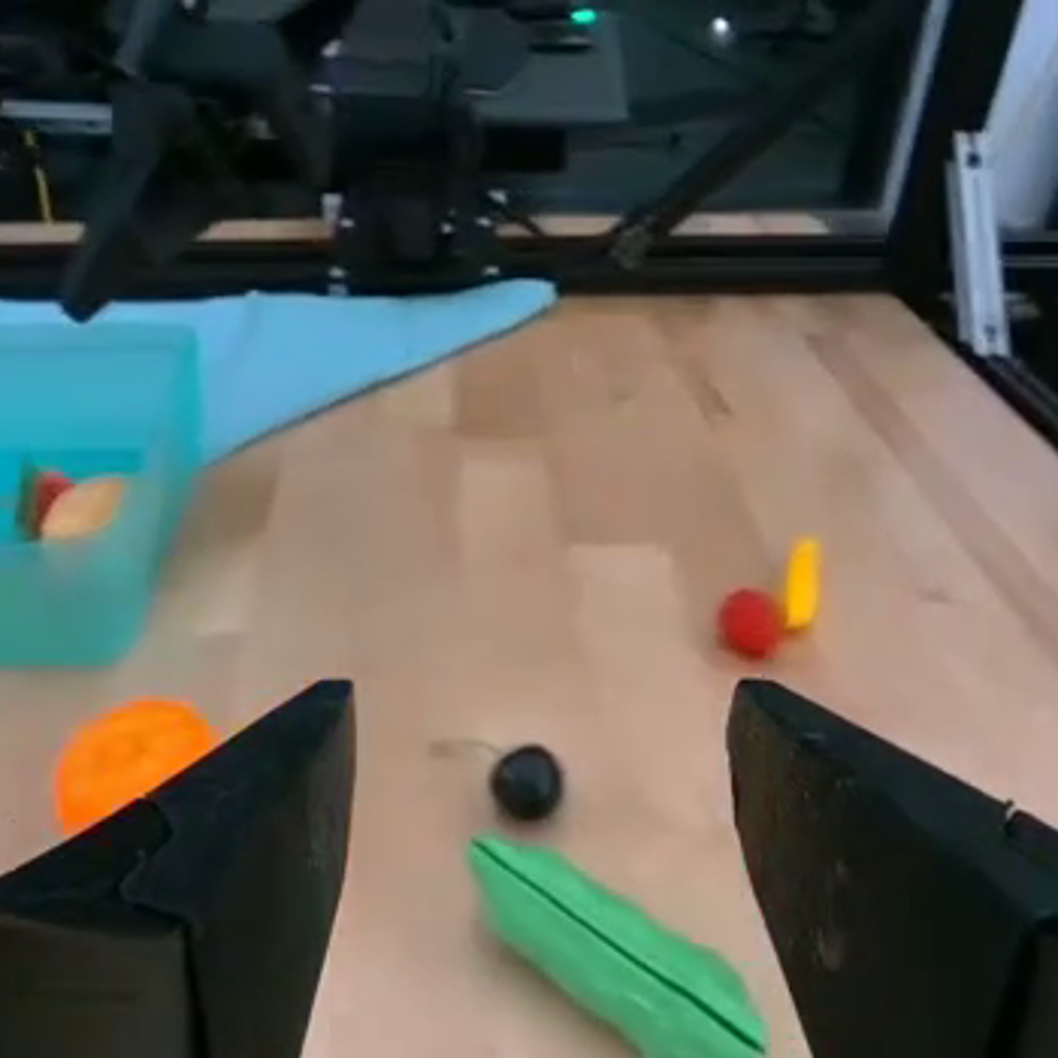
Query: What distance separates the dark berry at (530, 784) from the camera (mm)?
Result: I'd estimate 316 mm.
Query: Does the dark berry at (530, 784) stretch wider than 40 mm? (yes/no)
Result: no
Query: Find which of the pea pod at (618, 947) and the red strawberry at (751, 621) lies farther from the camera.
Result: That's the red strawberry.
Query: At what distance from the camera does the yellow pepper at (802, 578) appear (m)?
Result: Around 0.412 m.
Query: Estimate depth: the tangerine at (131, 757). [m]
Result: Estimated at 0.296 m.
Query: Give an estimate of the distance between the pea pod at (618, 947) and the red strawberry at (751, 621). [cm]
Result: The distance is about 16.4 cm.
